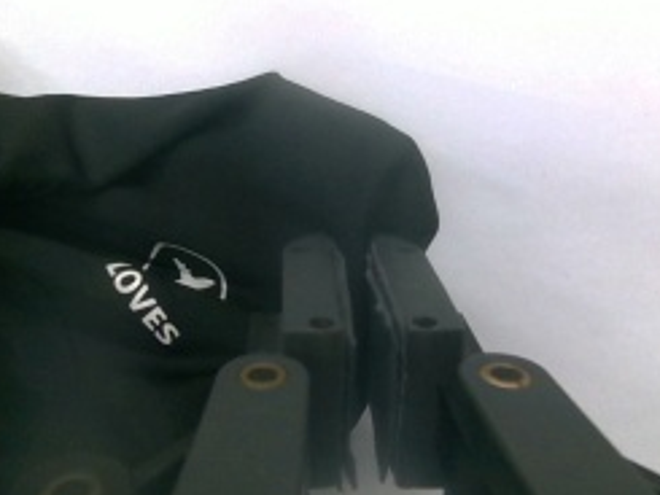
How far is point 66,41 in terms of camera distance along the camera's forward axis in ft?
0.681

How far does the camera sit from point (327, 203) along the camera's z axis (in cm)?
12.9

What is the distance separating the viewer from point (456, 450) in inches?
2.95

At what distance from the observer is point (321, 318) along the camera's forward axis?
0.080 m

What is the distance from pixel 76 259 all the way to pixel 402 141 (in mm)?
81

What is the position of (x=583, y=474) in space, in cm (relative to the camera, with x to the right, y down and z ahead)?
(2.3, 2.1, 5.6)

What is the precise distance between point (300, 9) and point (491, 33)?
0.220ft

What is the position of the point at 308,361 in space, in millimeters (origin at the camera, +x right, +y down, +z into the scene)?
(-3, 15, 77)

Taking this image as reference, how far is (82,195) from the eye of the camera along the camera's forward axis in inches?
5.93

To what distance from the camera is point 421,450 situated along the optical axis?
79 millimetres

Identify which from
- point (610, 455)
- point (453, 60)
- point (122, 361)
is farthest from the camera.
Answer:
point (453, 60)

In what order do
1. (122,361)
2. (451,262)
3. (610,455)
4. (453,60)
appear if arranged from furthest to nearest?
(453,60)
(451,262)
(122,361)
(610,455)

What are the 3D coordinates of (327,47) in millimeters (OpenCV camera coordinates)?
(-1, -67, 196)

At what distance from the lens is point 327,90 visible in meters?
0.185

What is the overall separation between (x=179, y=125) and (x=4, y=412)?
0.250ft

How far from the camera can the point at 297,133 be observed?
13.6 cm

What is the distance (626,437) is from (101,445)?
0.104m

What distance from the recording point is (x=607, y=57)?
0.186 meters

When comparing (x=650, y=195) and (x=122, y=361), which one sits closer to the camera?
(x=122, y=361)

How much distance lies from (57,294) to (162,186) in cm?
3.8

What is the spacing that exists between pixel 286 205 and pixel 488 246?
0.174 ft
